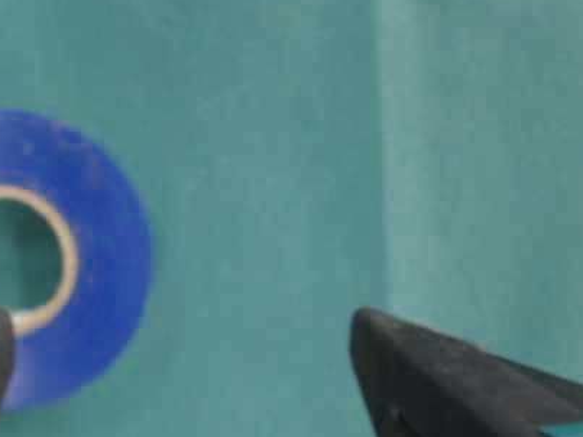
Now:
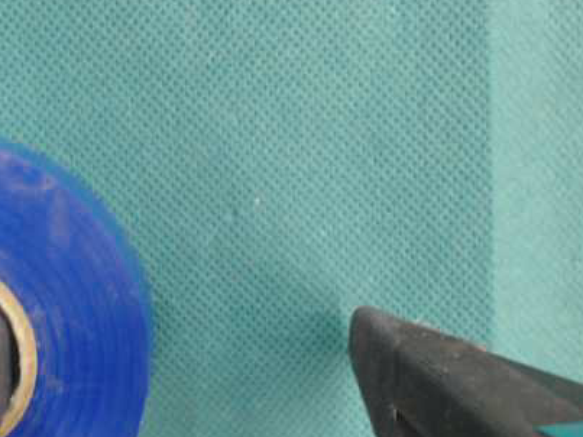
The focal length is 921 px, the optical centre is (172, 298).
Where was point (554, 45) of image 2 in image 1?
[423, 54]
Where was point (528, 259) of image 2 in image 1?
[409, 200]
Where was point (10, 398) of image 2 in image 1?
[57, 290]
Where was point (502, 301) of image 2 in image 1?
[392, 229]
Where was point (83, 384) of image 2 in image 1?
[107, 277]
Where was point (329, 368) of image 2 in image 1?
[274, 275]
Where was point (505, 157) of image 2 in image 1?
[392, 129]
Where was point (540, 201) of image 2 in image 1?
[416, 160]
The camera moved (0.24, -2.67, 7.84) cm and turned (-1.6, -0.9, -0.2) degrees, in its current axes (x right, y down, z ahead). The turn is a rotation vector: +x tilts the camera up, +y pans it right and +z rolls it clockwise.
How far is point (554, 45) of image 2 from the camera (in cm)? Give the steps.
In image 1: (423, 54)
Lens distortion: small
With the camera's turn undone = (423, 54) rotated by (1.6, 0.9, 0.2) degrees = (442, 26)
Disparity in x = 442 - 554 = -112 px
Pixels from centre = 442 - 172 = 270 px
Depth = (focal length · move right - pixels from centre · move ahead) / disparity = (921 · 0.24 - 270 · 7.84) / (-112) = (221.04 - 2116.8) / (-112) = -1895.76 / (-112) = 16.9 cm
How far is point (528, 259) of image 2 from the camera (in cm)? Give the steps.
In image 1: (409, 200)
Lens distortion: small
With the camera's turn undone = (409, 200) rotated by (1.6, 0.9, 0.2) degrees = (426, 174)
Disparity in x = 426 - 528 = -102 px
Pixels from centre = 426 - 172 = 254 px
Depth = (focal length · move right - pixels from centre · move ahead) / disparity = (921 · 0.24 - 254 · 7.84) / (-102) = (221.04 - 1991.36) / (-102) = -1770.32 / (-102) = 17.4 cm
